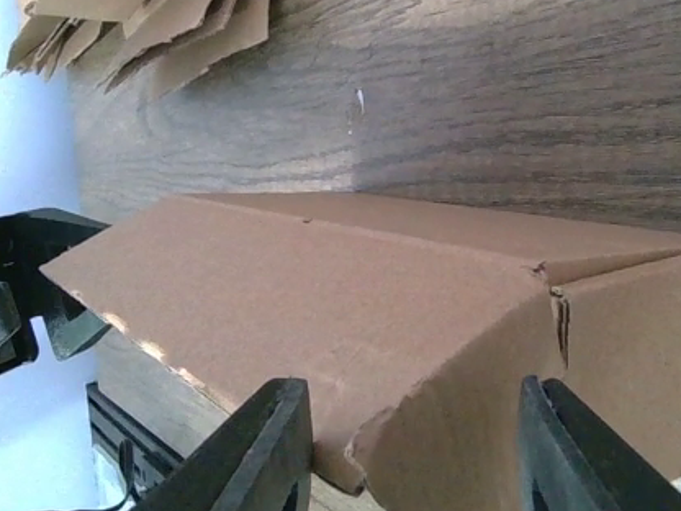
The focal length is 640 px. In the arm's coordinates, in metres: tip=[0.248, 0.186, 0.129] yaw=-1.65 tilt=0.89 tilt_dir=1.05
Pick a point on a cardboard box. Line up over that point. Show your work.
Cardboard box: pixel (413, 308)
Where the gripper would land: (415, 415)
Offset right in the image ≈ -0.015 m
Offset up in the image ≈ 0.010 m
Image right, in the arm's axes = (cos(yaw), sin(yaw)) = (cos(-1.65), sin(-1.65)) = (-0.079, -0.997)
Image up, in the arm's axes = (-sin(yaw), cos(yaw)) = (0.997, -0.079)
Move = offset right × image right + offset up × image up = -0.015 × (-0.079, -0.997) + 0.010 × (0.997, -0.079) = (0.011, 0.014) m
Goal = tip + move = (0.248, 0.186) + (0.011, 0.014) = (0.259, 0.200) m
Length of the move = √(0.011² + 0.014²) = 0.018 m
Already lined up (within 0.02 m)? 0.018 < 0.02, so yes
